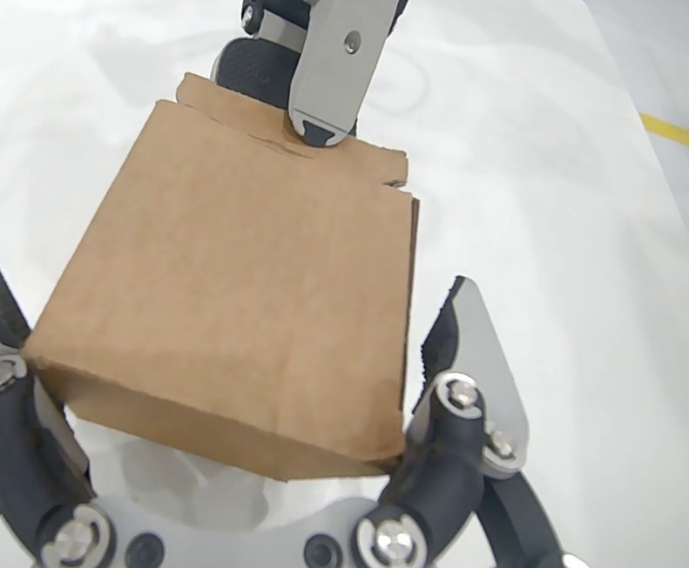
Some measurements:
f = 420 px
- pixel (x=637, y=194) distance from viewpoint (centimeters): 34.9
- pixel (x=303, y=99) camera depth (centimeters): 11.9
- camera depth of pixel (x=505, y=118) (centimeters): 32.4
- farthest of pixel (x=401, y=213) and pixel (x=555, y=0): pixel (x=555, y=0)
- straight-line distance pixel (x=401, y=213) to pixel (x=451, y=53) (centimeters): 27.3
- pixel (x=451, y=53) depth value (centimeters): 33.8
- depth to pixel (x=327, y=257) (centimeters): 10.7
